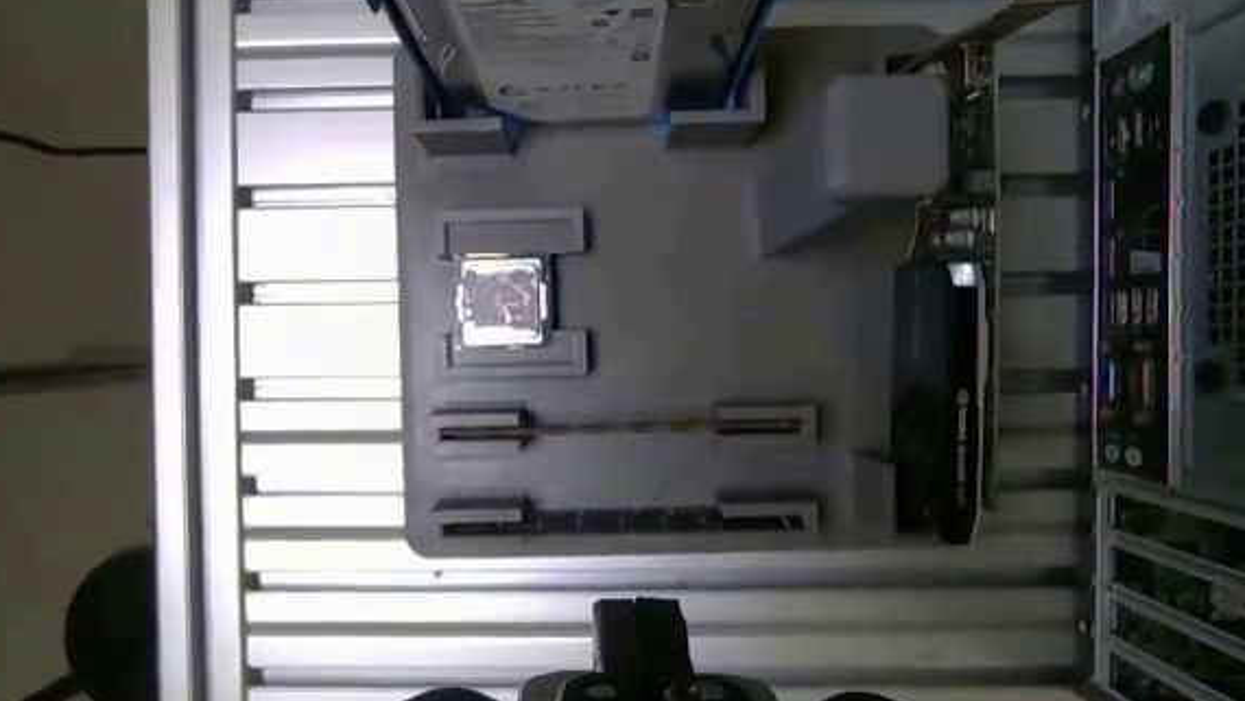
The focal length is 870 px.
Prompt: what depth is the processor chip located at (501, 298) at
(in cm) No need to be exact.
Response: The processor chip located at (501, 298) sits about 33 cm away.

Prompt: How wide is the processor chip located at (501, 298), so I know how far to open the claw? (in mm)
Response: roughly 34 mm

